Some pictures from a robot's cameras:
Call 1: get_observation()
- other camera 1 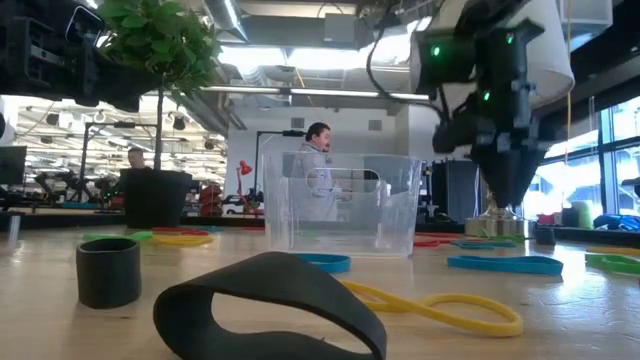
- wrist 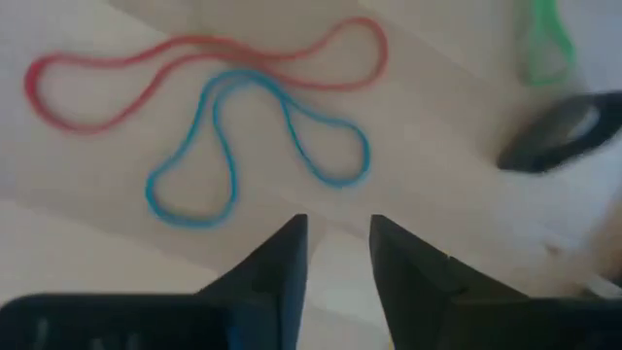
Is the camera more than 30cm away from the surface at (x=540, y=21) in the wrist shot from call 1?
no
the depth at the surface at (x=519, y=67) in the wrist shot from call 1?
14.9cm
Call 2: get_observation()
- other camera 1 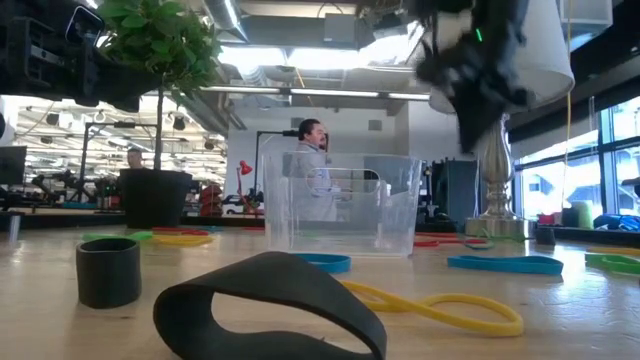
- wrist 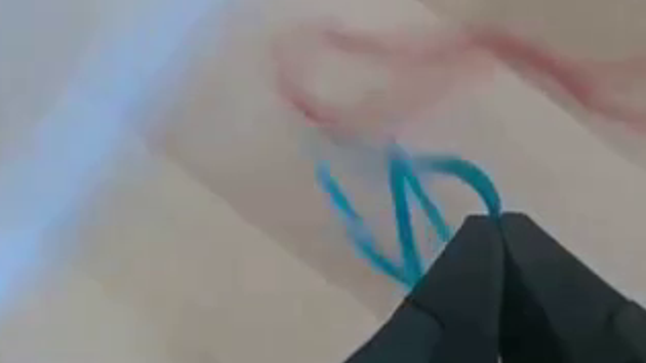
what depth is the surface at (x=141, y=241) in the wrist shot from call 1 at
14.7cm
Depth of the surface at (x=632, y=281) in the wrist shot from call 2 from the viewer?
21.8cm
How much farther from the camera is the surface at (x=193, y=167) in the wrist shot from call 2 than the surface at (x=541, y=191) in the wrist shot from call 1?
6.7cm
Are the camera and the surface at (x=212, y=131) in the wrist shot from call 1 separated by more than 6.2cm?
yes
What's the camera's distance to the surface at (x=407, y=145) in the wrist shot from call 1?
15.2cm
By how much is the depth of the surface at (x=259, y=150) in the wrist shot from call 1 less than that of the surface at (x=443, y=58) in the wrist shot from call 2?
7.7cm
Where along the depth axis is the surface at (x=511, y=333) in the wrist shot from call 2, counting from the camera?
8.9cm
